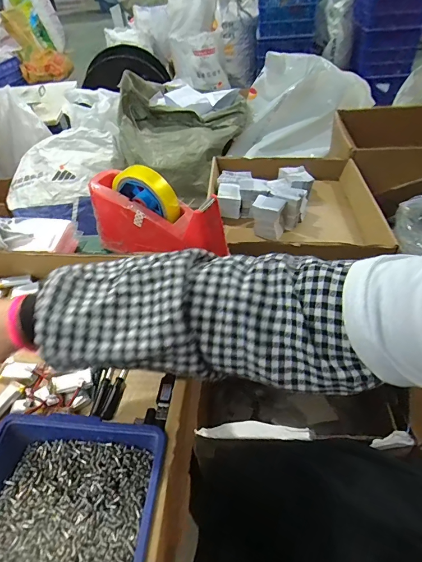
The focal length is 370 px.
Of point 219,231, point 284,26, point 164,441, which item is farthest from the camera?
point 284,26

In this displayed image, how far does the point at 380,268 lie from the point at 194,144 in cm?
115.4

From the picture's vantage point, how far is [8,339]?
0.294 meters

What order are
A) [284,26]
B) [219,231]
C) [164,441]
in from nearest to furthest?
[164,441]
[219,231]
[284,26]

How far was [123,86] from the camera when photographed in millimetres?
1267

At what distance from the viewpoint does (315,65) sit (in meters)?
1.217

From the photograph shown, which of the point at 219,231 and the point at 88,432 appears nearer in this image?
the point at 88,432

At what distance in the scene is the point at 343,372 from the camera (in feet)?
0.828

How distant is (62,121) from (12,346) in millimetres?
1924

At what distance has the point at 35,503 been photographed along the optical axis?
288 mm

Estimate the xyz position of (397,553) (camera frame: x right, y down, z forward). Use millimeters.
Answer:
(193, 282, 380)

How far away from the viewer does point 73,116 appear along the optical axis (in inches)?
58.16

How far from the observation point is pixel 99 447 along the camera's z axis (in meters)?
0.307

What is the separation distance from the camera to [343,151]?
95.5 centimetres

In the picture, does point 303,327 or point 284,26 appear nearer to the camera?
point 303,327

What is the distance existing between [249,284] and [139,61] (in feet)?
6.455

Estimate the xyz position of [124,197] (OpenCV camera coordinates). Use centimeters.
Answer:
(-11.6, -11.2, 49.3)

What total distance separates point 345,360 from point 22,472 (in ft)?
0.892

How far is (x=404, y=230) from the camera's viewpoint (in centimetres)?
80.1

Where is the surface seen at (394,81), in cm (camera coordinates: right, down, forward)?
(114.7, -125.3, 230.3)

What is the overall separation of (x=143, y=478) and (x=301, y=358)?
158mm

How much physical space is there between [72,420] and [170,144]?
3.705 feet

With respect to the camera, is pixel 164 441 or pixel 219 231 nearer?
pixel 164 441
